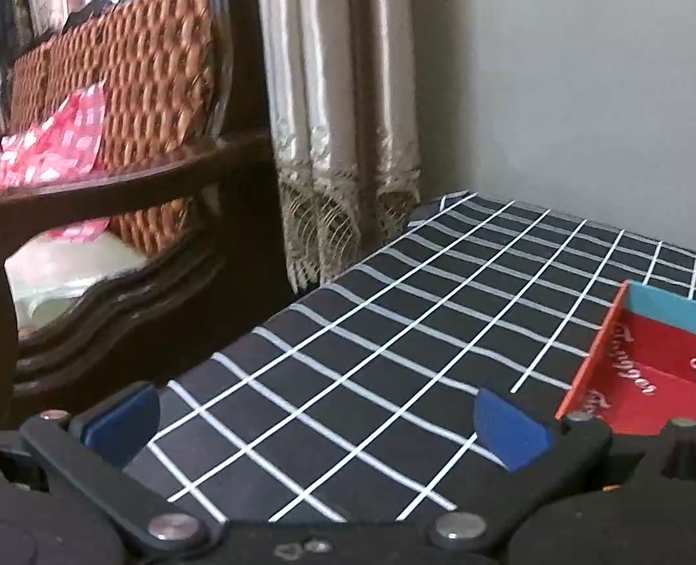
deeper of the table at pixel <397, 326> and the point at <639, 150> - the point at <639, 150>
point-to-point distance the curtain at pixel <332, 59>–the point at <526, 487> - 20.3 in
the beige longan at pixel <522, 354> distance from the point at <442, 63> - not in the image
